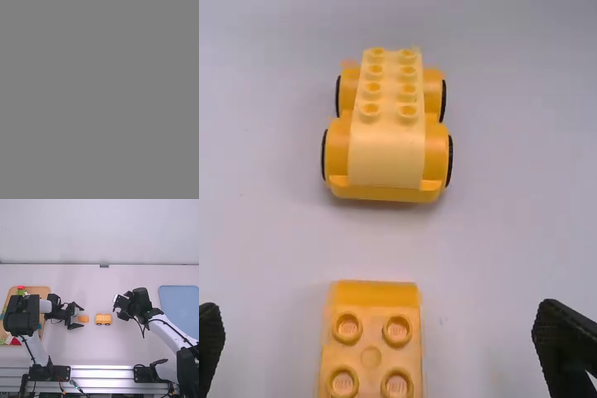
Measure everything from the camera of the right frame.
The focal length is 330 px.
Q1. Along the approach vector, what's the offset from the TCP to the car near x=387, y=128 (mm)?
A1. 67 millimetres

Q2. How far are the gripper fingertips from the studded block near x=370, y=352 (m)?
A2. 0.012 metres

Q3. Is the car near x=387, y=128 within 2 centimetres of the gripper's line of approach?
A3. no

